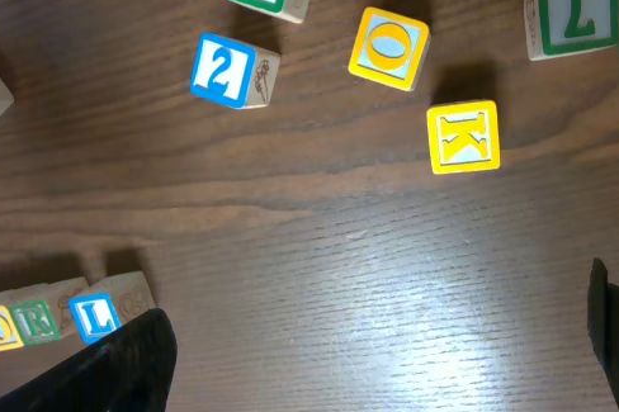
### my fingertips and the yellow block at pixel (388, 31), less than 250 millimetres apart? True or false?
true

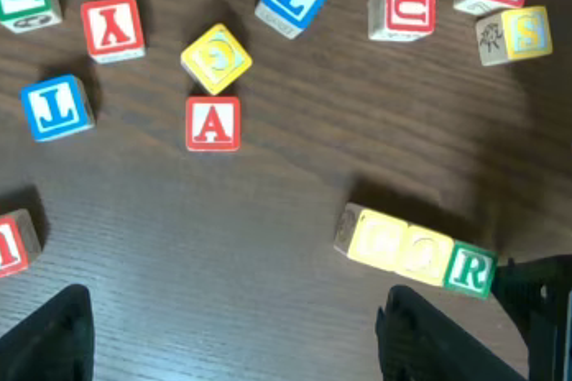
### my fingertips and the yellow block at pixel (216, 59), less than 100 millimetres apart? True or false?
false

